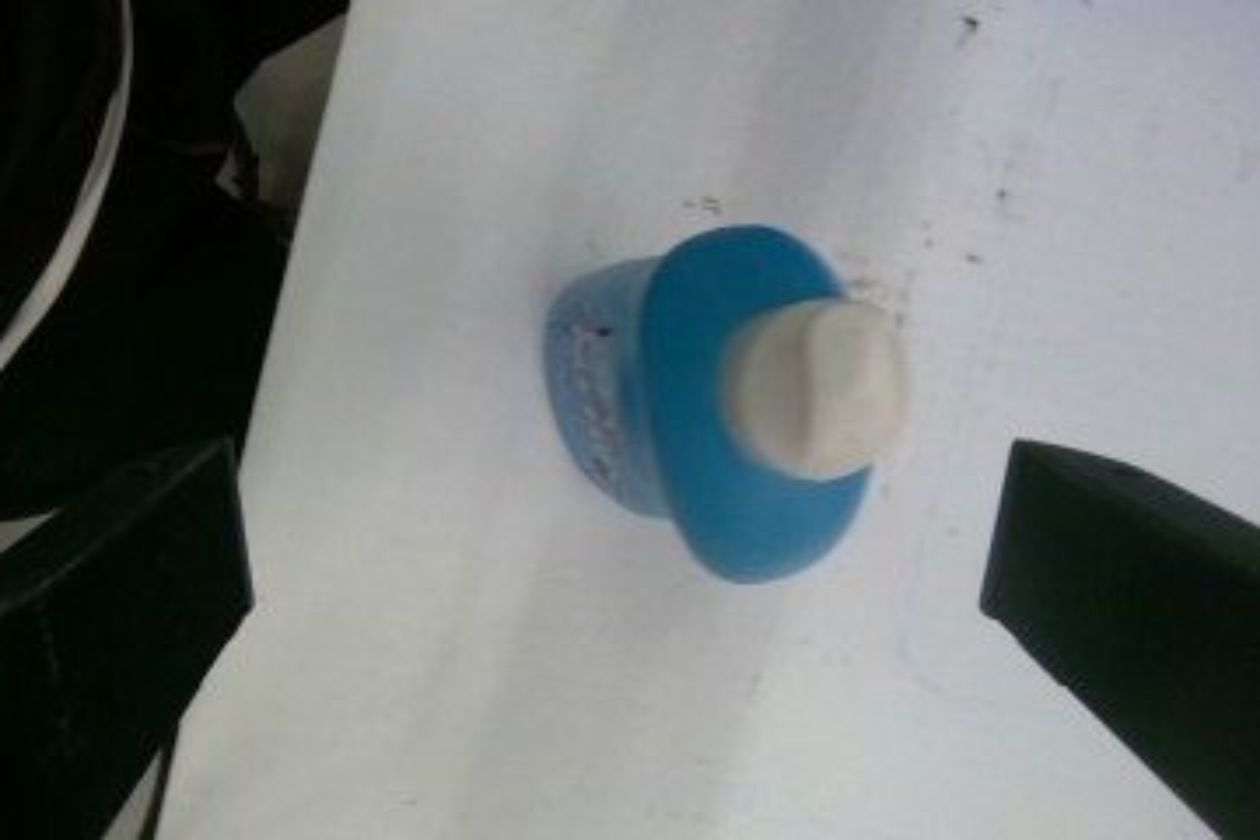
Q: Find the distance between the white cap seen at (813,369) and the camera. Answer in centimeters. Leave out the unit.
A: 12.9
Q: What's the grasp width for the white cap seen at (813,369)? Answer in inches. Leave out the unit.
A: 1.2
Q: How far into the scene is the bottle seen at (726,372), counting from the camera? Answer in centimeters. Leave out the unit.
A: 14.6
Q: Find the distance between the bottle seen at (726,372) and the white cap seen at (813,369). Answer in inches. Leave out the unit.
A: 0.8
